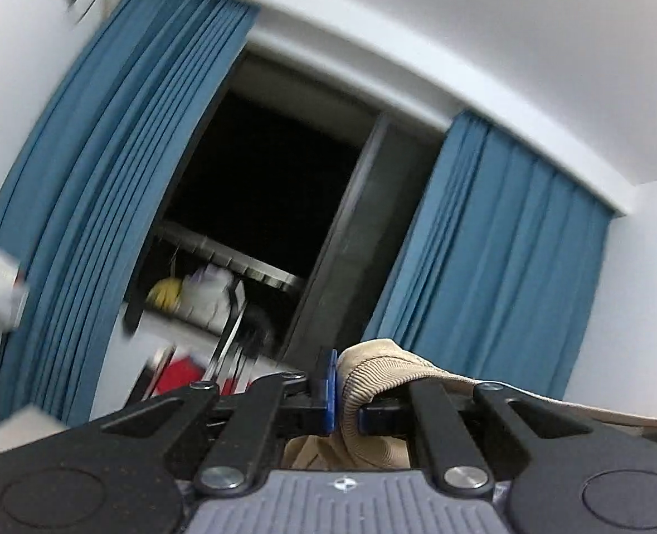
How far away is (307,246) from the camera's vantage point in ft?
6.988

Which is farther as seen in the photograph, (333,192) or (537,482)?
(333,192)

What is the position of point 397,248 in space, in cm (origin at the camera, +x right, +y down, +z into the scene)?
(36.0, -9.4, 215.5)

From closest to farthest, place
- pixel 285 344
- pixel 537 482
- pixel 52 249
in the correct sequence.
pixel 537 482 → pixel 52 249 → pixel 285 344

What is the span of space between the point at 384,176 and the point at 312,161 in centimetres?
39.3

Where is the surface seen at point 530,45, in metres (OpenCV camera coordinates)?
(0.942, -1.035, 1.584)

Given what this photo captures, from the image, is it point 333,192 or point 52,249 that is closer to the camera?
point 52,249

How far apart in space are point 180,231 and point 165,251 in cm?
13.1

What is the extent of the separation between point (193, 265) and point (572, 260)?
2140mm

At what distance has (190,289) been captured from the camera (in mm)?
2056

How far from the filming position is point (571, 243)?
2166 millimetres

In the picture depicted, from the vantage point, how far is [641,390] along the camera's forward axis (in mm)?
1584

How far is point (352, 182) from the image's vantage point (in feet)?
6.930

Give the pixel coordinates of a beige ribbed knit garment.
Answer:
[387, 370]

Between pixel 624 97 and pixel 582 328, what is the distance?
4.455ft

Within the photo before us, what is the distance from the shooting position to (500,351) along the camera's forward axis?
2.053m

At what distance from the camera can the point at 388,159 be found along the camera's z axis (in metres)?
2.164

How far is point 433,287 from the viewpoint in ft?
6.467
